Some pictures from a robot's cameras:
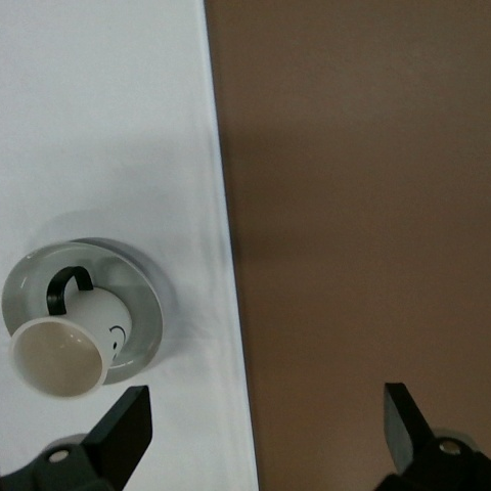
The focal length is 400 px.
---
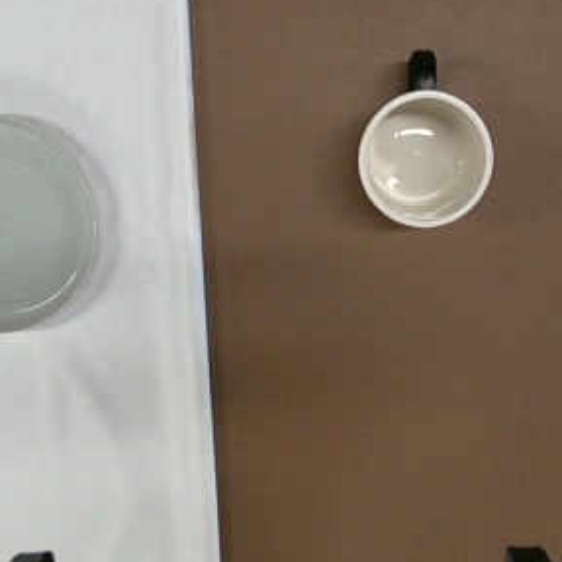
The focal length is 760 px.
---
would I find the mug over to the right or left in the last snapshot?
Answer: right
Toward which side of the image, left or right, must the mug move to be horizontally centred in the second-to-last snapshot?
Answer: right
